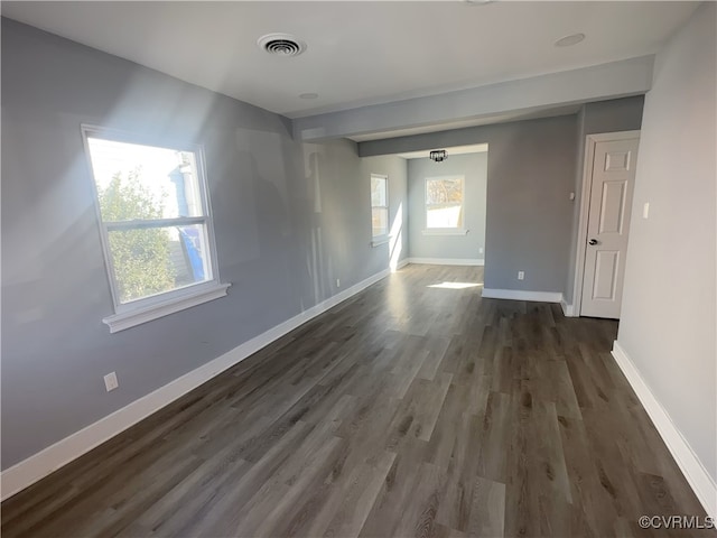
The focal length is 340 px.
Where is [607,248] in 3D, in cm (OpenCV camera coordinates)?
(279, -23, 378)

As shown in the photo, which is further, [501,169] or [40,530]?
[501,169]

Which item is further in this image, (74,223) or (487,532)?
(74,223)

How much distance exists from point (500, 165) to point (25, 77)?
4746 mm

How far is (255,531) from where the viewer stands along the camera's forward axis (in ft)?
5.03

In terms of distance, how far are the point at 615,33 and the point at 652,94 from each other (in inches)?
25.7

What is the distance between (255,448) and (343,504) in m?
0.70

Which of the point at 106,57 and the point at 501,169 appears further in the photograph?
the point at 501,169

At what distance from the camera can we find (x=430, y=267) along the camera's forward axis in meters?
7.62

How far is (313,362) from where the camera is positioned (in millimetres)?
3172

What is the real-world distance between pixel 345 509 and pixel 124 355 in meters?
1.77

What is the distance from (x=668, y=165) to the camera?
2154 mm

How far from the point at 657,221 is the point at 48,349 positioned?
3.87 metres

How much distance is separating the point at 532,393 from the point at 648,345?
2.76ft

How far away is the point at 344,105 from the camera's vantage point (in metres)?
3.46

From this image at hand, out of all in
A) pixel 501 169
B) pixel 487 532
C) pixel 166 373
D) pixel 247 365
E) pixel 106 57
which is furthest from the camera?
pixel 501 169

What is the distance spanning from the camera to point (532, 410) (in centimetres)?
231

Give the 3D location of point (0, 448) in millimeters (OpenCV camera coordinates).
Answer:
(-1866, 937, 1759)

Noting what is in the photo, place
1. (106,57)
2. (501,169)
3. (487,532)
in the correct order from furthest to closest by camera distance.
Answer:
1. (501,169)
2. (106,57)
3. (487,532)

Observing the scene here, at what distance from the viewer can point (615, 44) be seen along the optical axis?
7.58 feet

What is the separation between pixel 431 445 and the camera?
2.03 metres

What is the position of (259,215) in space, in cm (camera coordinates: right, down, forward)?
(-101, -54, 345)

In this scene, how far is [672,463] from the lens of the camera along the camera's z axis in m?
1.80
